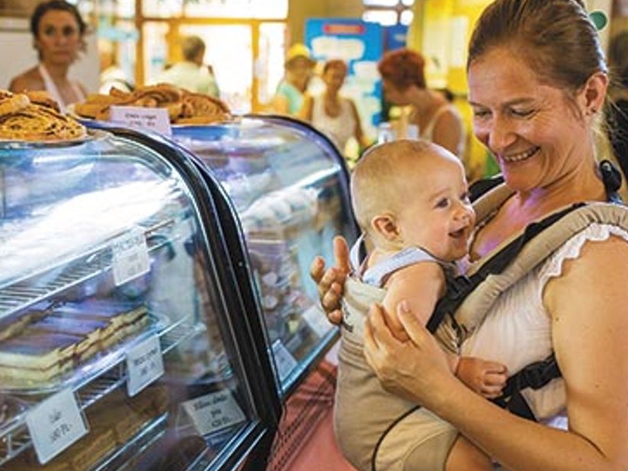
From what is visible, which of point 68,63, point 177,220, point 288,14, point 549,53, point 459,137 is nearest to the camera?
point 549,53

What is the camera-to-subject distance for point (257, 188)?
2.67m

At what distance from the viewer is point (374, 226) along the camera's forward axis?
152cm

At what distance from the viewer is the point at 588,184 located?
4.59 ft

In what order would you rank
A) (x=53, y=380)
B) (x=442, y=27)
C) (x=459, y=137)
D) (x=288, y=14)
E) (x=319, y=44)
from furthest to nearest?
(x=288, y=14)
(x=319, y=44)
(x=442, y=27)
(x=459, y=137)
(x=53, y=380)

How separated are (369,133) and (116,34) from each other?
2823 millimetres

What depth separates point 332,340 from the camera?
2547 mm

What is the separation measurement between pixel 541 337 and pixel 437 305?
0.18m

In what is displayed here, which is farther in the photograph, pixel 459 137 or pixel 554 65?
pixel 459 137

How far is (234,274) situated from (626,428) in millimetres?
952

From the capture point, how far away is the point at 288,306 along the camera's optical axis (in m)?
2.47

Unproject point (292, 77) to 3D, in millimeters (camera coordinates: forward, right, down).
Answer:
(7624, -201, -1478)

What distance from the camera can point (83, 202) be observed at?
186 centimetres

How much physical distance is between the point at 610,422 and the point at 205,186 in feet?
3.39

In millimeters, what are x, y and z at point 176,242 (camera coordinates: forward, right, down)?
(1918, -325, 16)

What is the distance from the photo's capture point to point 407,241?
148 centimetres

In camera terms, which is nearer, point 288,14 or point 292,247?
point 292,247

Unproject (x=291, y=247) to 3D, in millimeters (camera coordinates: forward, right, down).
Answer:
(2670, -73, 38)

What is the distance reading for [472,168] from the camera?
694 centimetres

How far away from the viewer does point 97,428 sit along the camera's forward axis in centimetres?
158

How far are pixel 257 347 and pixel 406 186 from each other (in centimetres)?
61

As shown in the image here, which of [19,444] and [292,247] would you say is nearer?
[19,444]

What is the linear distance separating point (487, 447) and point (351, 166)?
3.58 metres
